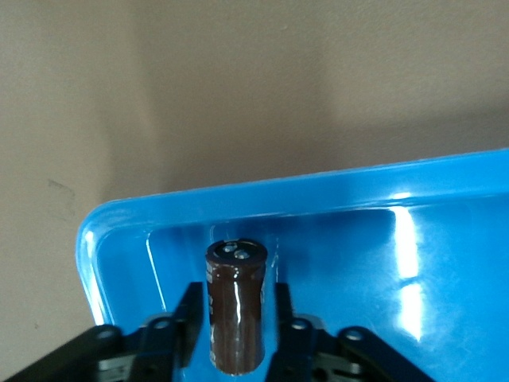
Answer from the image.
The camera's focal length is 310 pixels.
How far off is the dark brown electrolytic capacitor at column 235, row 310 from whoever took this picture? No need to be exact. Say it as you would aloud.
Fourteen centimetres.

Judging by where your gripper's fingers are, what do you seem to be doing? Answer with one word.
Grasping

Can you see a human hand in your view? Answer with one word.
No

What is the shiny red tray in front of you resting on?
The tray is blue, not red; it's on a beige surface.

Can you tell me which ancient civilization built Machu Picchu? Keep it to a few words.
The Inca

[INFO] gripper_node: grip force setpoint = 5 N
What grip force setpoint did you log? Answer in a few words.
5 N

